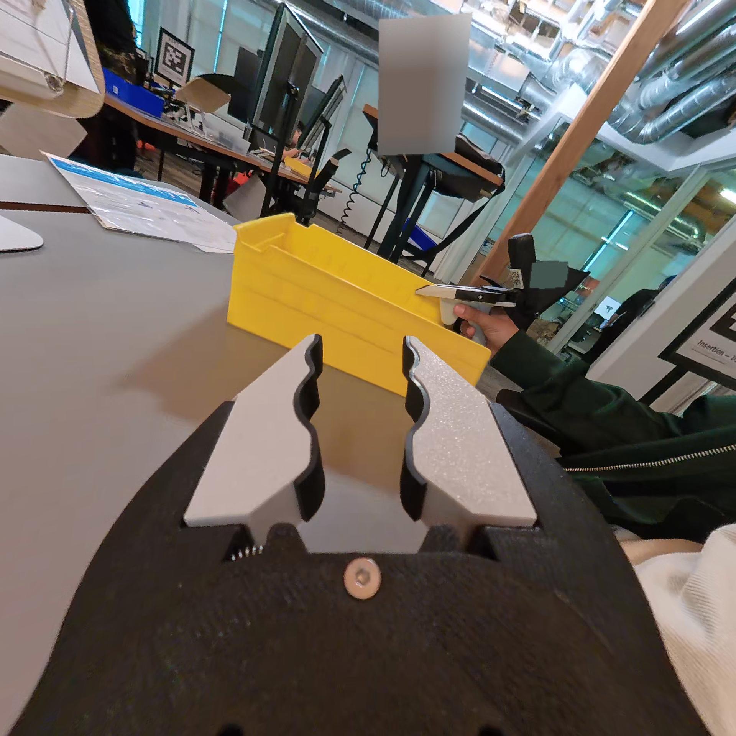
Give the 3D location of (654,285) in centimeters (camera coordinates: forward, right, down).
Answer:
(374.4, 347.4, -99.7)

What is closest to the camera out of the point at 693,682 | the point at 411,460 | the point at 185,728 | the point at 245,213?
the point at 185,728

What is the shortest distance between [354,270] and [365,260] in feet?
0.08

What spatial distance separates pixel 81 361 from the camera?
0.21 meters

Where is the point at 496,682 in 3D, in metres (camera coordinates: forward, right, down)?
(0.040, 0.017, 0.041)

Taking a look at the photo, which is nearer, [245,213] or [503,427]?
[503,427]

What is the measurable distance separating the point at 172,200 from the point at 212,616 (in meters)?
0.76

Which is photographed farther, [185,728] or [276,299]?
[276,299]

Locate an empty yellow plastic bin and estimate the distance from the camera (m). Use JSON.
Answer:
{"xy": [318, 303], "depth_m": 0.308}

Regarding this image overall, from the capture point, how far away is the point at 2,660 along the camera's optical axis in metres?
0.10

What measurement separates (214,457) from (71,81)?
1.202ft

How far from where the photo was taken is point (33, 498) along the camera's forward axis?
0.14 m

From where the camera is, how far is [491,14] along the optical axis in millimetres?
3382

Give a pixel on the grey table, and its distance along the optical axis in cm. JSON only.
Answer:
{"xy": [99, 338], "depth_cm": 23.9}

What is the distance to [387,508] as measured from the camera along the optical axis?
0.748 feet

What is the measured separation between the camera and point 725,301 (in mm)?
637

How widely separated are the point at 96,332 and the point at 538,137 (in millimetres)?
5593

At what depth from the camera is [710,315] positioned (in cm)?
65.1

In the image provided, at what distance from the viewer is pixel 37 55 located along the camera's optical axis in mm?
226
